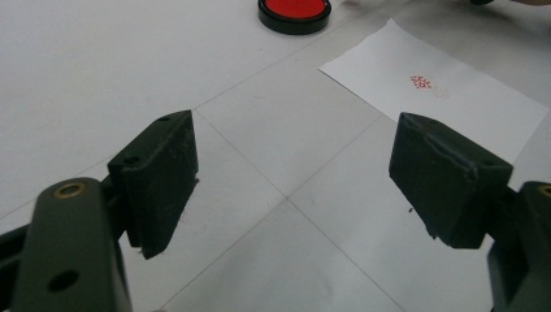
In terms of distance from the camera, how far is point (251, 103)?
0.666ft

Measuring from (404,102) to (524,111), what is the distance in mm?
93

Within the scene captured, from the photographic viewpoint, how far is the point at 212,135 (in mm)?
184

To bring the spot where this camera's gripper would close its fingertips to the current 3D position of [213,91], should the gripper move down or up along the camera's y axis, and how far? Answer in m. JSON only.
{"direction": "up", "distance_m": 0.043}

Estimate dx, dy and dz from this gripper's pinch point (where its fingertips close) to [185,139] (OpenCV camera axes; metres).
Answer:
(-0.037, -0.001, -0.008)

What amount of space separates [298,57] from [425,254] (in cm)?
17.1

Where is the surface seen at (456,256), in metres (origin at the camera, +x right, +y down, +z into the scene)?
(0.096, 0.053, 0.148)

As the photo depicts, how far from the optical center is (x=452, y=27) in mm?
276

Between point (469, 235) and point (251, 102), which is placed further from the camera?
point (251, 102)

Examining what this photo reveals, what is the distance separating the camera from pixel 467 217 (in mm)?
75

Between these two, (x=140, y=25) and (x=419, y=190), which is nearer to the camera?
(x=419, y=190)

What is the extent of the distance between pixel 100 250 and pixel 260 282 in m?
0.094

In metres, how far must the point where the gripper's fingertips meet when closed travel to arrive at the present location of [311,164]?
0.071

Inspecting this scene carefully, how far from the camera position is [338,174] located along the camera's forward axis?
6.82 inches

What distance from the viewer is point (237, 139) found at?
184 mm

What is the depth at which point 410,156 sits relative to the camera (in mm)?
94

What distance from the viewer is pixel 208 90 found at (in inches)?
8.18

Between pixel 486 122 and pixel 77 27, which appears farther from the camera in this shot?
pixel 77 27

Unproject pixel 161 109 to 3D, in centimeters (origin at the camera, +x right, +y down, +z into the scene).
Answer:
(-7.9, -3.2, 19.5)

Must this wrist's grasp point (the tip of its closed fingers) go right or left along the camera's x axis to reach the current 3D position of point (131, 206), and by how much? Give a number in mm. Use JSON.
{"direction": "left", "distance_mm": 44}

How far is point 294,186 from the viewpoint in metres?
0.167

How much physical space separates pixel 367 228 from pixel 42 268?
0.140 m

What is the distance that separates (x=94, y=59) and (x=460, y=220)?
0.848ft

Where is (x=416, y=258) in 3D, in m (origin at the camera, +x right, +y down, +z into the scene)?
(0.074, 0.053, 0.147)

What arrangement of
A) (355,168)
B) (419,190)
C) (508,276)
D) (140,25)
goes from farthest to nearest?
1. (140,25)
2. (355,168)
3. (419,190)
4. (508,276)

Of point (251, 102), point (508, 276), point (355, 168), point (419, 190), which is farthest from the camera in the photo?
point (251, 102)

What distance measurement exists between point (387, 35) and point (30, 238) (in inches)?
11.31
